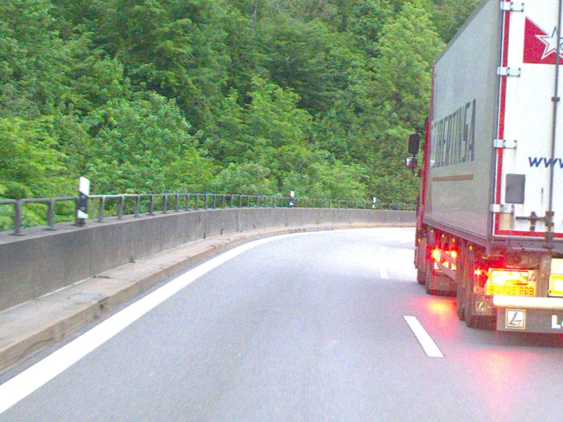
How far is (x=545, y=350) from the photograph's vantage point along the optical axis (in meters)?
19.3

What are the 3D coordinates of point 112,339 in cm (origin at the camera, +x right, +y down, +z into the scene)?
(-169, 128, 1870)

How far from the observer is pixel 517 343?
20356 millimetres

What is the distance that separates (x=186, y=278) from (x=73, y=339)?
12.0 m

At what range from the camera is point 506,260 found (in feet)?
61.5

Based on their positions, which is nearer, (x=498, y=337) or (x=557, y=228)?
(x=557, y=228)

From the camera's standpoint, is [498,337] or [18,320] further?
[498,337]

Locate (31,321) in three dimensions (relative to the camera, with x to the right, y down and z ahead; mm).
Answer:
(-2465, 1081, 18506)

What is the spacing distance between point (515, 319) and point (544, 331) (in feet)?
7.77

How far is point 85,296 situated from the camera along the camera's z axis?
22422 mm

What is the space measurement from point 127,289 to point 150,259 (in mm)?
7303

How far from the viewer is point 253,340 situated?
63.7 ft

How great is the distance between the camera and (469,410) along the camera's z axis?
539 inches

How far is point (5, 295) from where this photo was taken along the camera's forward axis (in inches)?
718

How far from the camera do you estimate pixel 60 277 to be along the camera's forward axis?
21678 millimetres

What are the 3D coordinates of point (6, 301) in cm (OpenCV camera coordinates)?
(-268, 88, 1829)

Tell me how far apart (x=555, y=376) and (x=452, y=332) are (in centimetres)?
510

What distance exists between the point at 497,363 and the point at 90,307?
490 centimetres

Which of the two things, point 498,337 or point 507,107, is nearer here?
point 507,107

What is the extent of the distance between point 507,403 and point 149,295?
11.2 meters

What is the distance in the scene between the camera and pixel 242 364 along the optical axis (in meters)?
16.7
